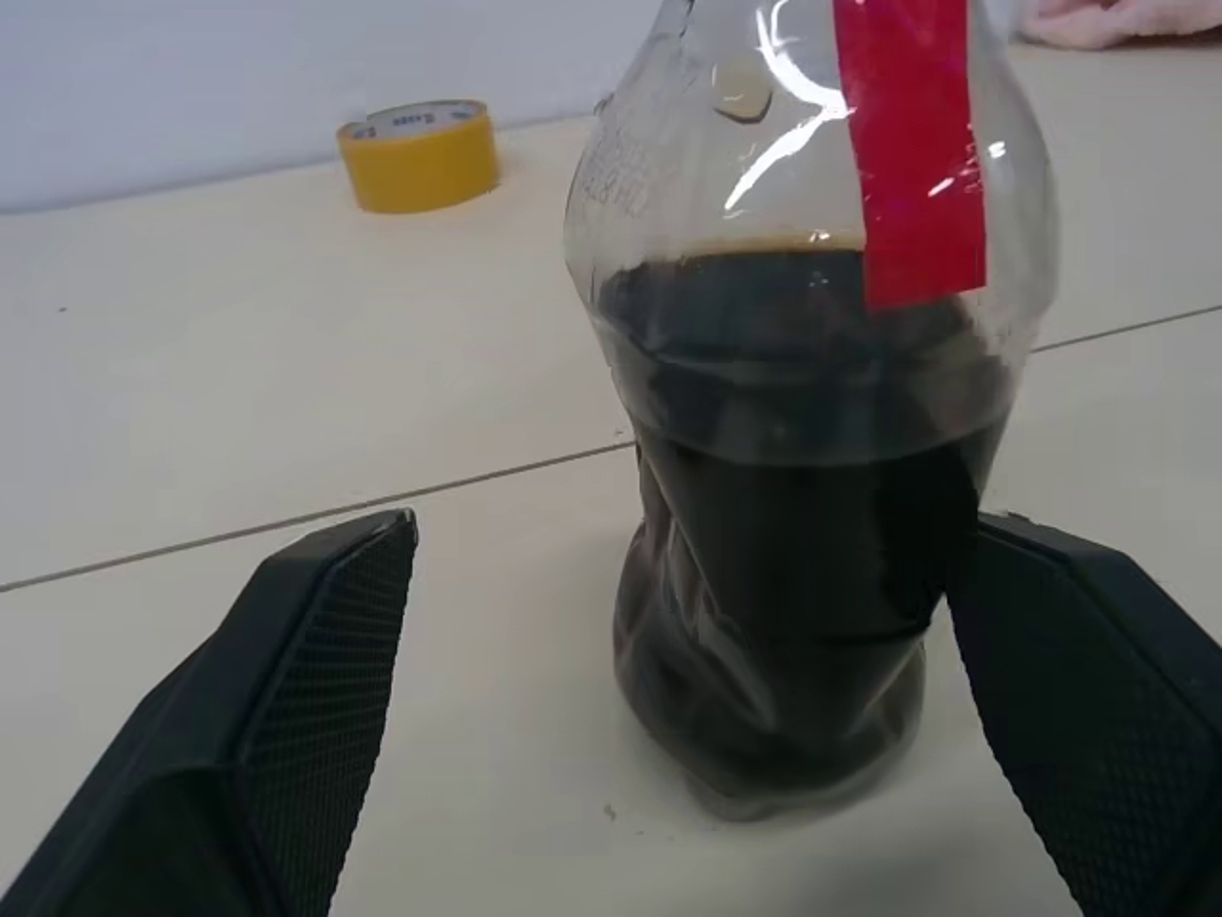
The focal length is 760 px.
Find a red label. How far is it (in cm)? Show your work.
Pixel: (902, 46)
Endpoints: (856, 155), (974, 146)
Span in the image = sqrt((974 - 856)^2 + (155 - 146)^2) = 118 px
Actual span ≈ 1.0 cm
Depth = focal length * actual span / span in the image = 760 * 1.0 / 118 = 6.4 cm
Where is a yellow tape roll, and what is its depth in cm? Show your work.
Pixel: (417, 157)
Endpoints: (348, 171), (494, 142)
Span in the image = sqrt((494 - 348)^2 + (171 - 142)^2) = 149 px
Actual span ≈ 8.3 cm
Depth = focal length * actual span / span in the image = 760 * 8.3 / 149 = 42.3 cm
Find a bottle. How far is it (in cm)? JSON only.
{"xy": [875, 249], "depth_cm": 6.5}
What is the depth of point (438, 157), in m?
0.407
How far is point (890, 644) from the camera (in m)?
0.097
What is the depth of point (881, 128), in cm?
6.4
